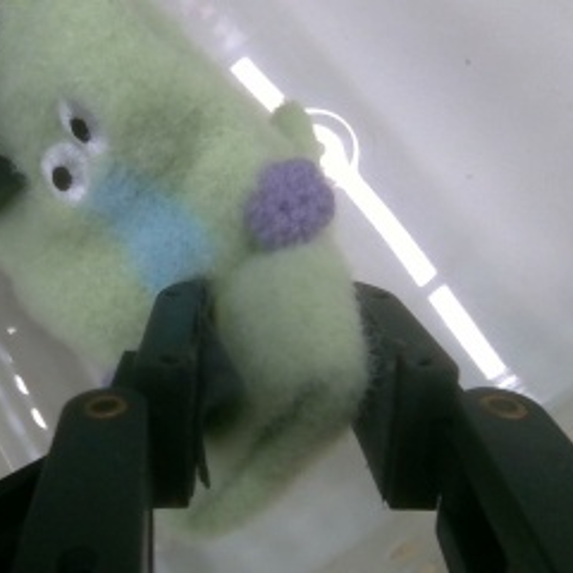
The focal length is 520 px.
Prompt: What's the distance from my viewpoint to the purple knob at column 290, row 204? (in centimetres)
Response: About 9.5 cm

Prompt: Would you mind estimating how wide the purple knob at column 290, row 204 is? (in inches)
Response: About 0.7 in

